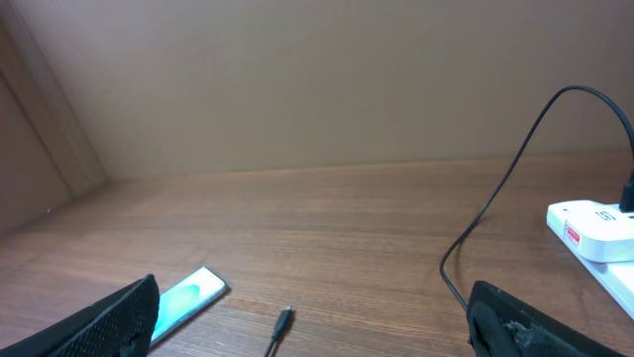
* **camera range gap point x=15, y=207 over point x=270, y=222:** 0.27 meters.
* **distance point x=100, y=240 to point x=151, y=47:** 0.43 meters.
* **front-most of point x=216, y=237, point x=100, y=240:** Point x=216, y=237.
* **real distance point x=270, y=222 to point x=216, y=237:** 0.09 meters.
